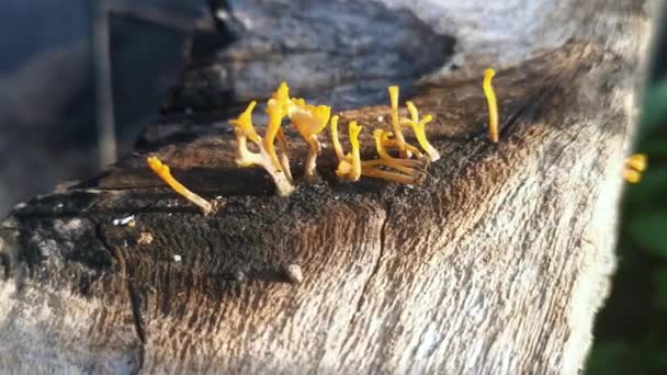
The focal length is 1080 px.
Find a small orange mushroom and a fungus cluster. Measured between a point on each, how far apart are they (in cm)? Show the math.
Small orange mushroom: pixel (266, 141), depth ≈ 12.5 cm
Fungus cluster: pixel (312, 125), depth ≈ 12.5 cm
Offset in the image plane ≈ 0.6 cm
Depth offset = 12.5 − 12.5 = 0.0 cm
Straight-line distance = √(offset in the image plane² + depth offset²) = √(0.6² + 0.0²) = 0.6 cm
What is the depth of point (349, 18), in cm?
16.7
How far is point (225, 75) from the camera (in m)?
0.168
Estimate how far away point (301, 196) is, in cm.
12.8
